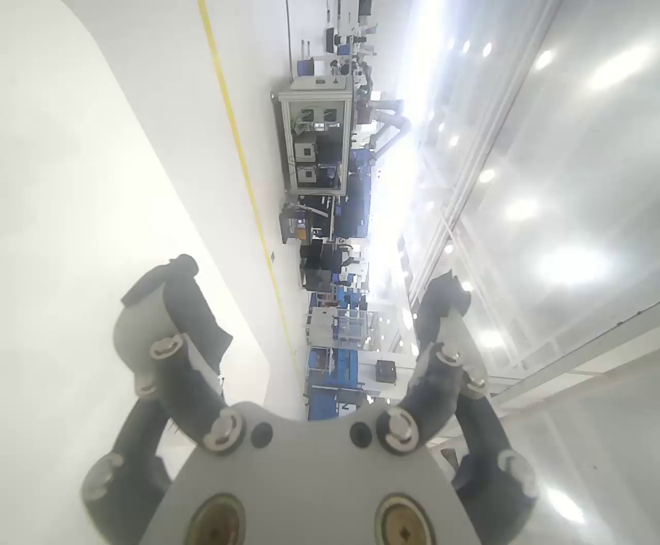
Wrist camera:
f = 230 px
Input: Depth reading at the point at (157, 429)? Answer in metres. Just the number.
Output: 0.07
Input: Say the depth of the point at (475, 391). Answer in metres. Just the number.
Output: 0.08
Input: depth check: the point at (452, 106) vs the point at (312, 266), which is farther
Output: point at (312, 266)
